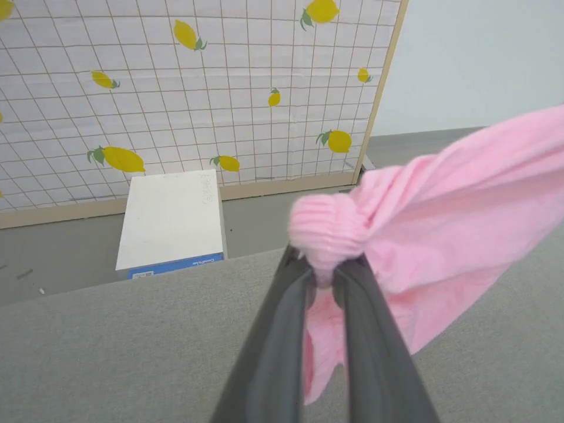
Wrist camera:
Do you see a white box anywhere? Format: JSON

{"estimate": true}

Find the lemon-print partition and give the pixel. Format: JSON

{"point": [173, 89]}

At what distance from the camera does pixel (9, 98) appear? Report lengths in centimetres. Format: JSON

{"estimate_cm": 60.0}

